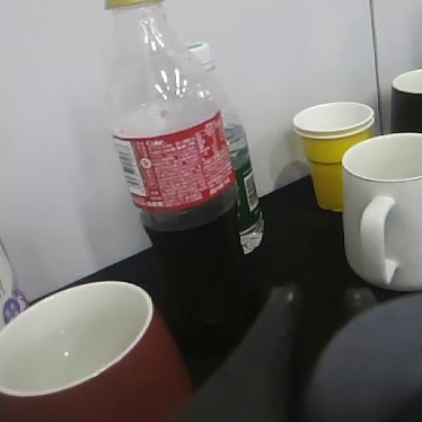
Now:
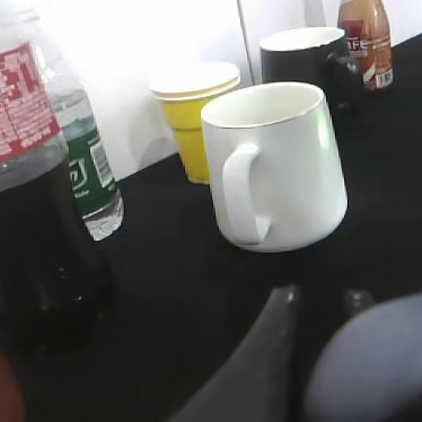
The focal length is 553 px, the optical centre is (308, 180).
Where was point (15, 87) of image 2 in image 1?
[210, 148]
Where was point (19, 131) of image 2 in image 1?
[209, 182]
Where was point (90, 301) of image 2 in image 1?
[244, 318]
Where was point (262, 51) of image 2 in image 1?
[394, 90]
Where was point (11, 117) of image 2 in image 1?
[205, 172]
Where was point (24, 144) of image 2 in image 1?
[211, 193]
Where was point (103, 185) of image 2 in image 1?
[251, 209]
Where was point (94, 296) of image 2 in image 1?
[246, 313]
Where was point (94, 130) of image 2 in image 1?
[248, 162]
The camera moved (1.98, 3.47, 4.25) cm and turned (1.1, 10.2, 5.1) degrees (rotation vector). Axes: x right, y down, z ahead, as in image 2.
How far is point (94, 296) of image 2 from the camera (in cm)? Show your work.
In image 1: (246, 313)
Lens distortion: small
Corrected for the turn = (246, 313) rotated by (-1.1, -10.2, -5.1) degrees = (156, 339)
Parallax in x = 156 − 94 = 62 px
Pixels from centre = 156 − 308 = -152 px
Depth = (focal length × move right − pixels from centre × move ahead) ÷ parallax = (553 × 1.98 − (-152) × 4.25) ÷ 62 = (1094.94 − (-646)) ÷ 62 = 1740.94 ÷ 62 = 28.1 cm
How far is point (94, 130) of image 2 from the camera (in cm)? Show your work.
In image 1: (248, 162)
Lens distortion: small
Corrected for the turn = (248, 162) rotated by (-1.1, -10.2, -5.1) degrees = (145, 182)
Parallax in y = 182 − 130 = 52 px
Pixels from centre = 182 − 180 = 2 px
Depth = (focal length × move down − pixels from centre × move ahead) ÷ parallax = (553 × 3.47 − 2 × 4.25) ÷ 52 = (1918.91 − 8.5) ÷ 52 = 1910.41 ÷ 52 = 36.7 cm
